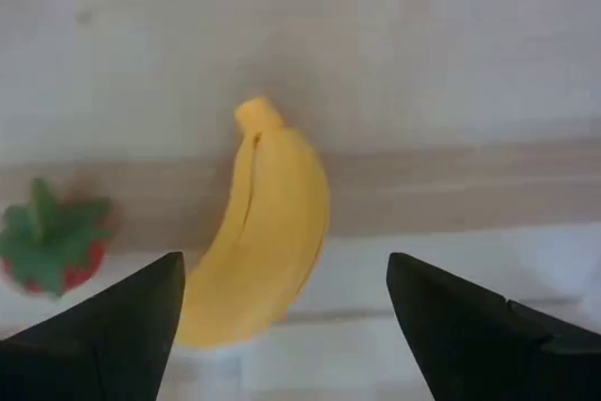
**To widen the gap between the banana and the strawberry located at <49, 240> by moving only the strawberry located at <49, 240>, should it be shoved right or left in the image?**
Left.

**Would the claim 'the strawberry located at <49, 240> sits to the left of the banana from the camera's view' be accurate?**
Yes.

